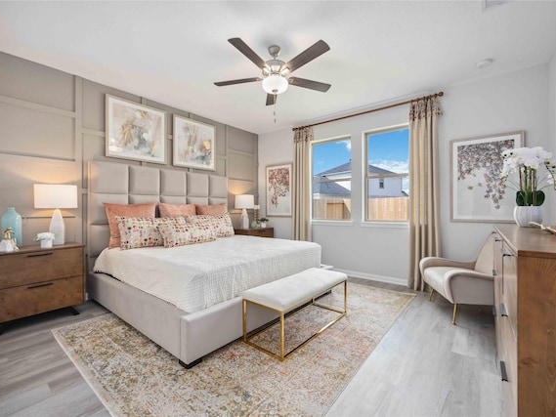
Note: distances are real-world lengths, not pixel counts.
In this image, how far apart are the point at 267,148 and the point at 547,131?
4203mm

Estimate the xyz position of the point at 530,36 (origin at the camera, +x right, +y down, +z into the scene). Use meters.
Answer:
(2.37, -1.61, 2.41)

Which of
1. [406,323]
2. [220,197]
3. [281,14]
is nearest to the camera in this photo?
[281,14]

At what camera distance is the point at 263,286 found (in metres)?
2.29

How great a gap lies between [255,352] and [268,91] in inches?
94.2

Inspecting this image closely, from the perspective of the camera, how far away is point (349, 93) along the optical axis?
3.63 meters

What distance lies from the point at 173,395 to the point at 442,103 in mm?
4306

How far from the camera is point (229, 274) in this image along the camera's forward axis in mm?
2205

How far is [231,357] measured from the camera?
2021mm

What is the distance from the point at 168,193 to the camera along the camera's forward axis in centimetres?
401

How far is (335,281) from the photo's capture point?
101 inches

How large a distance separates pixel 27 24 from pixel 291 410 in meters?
3.65

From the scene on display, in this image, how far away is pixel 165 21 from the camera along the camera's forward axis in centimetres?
226

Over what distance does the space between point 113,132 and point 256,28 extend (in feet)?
7.82

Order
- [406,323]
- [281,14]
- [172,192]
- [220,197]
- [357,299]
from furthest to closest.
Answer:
[220,197]
[172,192]
[357,299]
[406,323]
[281,14]

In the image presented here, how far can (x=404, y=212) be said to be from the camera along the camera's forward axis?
3.95 metres

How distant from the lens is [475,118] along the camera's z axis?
3.28 metres

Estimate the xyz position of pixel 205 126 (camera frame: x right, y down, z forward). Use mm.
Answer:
(-1273, -1447, 4604)

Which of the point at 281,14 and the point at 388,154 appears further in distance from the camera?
the point at 388,154

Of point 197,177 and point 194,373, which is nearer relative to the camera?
point 194,373

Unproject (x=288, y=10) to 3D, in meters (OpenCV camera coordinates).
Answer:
(0.09, -1.59, 2.09)

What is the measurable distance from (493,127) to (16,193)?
5498 mm

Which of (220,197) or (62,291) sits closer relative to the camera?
(62,291)
